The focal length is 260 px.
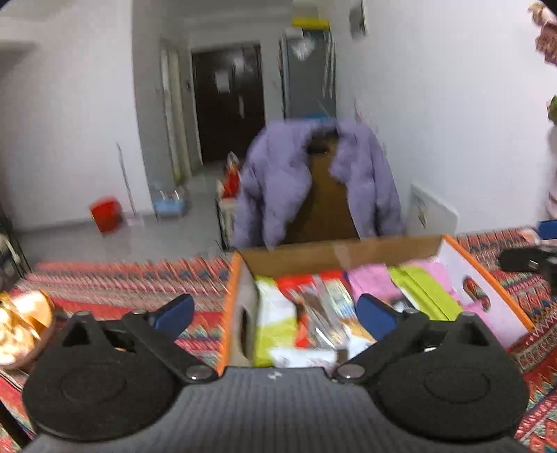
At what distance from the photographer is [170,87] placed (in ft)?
10.052

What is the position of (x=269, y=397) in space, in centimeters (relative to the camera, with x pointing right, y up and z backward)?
(-0.2, -3.7, -5.0)

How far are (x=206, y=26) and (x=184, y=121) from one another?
177.7 cm

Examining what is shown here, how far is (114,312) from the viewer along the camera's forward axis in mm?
333

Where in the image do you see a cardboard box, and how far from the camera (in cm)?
[348, 249], 35.9 cm

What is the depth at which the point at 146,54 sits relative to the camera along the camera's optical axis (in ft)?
6.618

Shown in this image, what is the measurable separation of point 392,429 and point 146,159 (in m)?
2.750

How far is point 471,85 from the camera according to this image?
0.672 metres

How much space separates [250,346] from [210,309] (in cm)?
10.7

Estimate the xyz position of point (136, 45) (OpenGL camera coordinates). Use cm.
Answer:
(-136.7, 182.9, -177.7)

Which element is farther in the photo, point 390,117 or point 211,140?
point 211,140

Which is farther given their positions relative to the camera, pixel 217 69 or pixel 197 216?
pixel 217 69

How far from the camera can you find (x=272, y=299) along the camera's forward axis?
1.072 feet

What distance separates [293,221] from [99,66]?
8.072ft

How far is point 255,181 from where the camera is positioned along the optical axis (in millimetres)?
1063

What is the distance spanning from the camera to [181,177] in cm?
361.8

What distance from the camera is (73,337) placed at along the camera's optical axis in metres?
0.067

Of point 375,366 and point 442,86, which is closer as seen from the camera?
point 375,366
